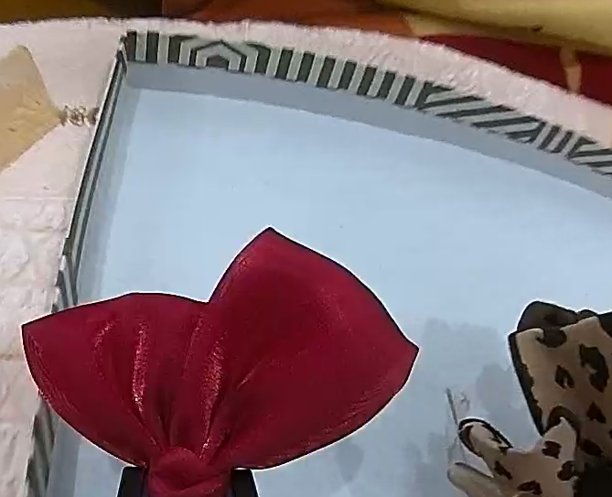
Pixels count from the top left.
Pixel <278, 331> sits 11.6 cm from the camera.
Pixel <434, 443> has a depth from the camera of 20.3 cm.
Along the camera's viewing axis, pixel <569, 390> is 15.0 cm out.
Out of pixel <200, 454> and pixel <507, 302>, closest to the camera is pixel <200, 454>.
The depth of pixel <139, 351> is 10.9 cm.
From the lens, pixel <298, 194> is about 24.7 cm away.
